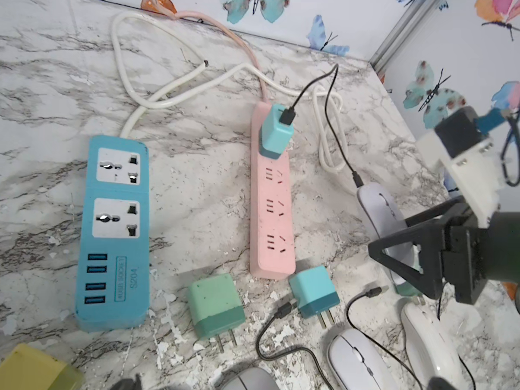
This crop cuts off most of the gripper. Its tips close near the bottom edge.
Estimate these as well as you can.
Is the teal plug block at (314, 290) to the gripper's left or to its right?
=> right
Does the blue power strip at (113, 264) lie on the left-hand or right-hand side of the gripper?
=> left
Say the depth of the teal plug block at (314, 290). In inches, please.
=> 12.0
Straight-line distance, gripper fingertips to the pink power strip at (271, 213)? In inches, please.
=> 9.2
